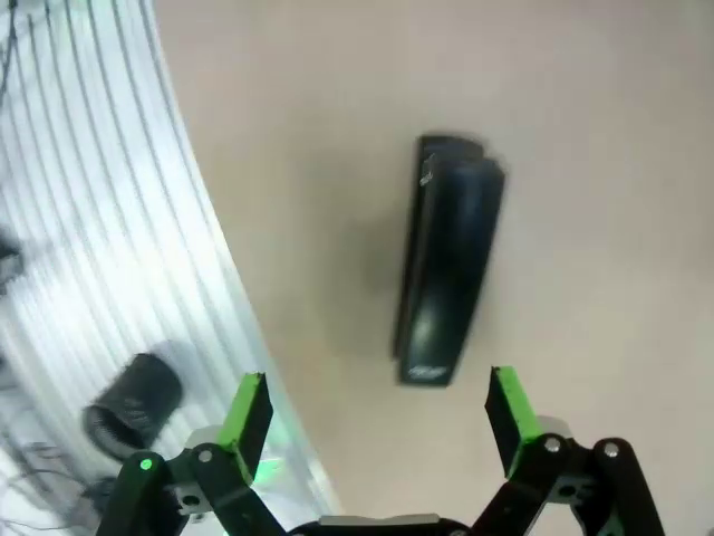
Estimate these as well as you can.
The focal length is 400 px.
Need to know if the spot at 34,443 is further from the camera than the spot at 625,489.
yes
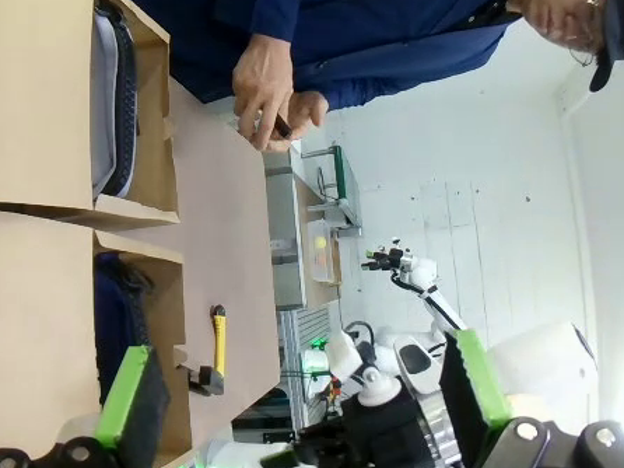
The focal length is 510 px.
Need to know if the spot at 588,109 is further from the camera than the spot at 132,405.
yes
